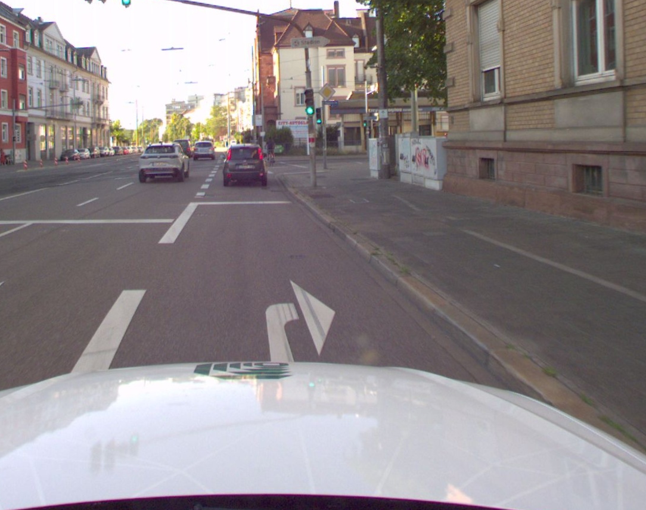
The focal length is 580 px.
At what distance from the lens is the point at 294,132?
6423 centimetres

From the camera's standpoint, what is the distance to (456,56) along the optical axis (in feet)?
46.4

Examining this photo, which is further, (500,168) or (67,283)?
(500,168)

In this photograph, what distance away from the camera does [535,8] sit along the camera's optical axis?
34.2 ft

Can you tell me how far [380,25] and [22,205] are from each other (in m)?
12.8

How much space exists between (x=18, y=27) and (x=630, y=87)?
63.9m

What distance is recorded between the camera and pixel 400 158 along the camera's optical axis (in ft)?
62.0

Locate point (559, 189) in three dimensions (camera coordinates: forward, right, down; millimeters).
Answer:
(10270, 3812, -1136)

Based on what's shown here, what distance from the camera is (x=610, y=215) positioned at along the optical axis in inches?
354

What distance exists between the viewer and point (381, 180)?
1953cm

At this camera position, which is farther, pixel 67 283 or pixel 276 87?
pixel 276 87

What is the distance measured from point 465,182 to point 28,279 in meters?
10.3

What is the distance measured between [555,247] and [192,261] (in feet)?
15.0

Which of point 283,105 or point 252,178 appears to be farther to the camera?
point 283,105

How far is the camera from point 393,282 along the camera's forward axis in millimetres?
6490

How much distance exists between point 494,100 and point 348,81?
6128 cm

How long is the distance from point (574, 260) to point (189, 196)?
11994 millimetres

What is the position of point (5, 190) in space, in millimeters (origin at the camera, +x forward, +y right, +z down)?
(19150, -11383, -2130)

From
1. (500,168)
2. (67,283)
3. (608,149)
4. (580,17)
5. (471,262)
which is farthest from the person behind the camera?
(500,168)

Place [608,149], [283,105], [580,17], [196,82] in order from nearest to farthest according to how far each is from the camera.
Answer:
[608,149] < [580,17] < [196,82] < [283,105]

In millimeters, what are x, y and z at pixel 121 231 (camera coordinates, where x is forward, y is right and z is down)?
(10141, -3666, -389)

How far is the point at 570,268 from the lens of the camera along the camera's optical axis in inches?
263

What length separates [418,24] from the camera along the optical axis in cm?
1816
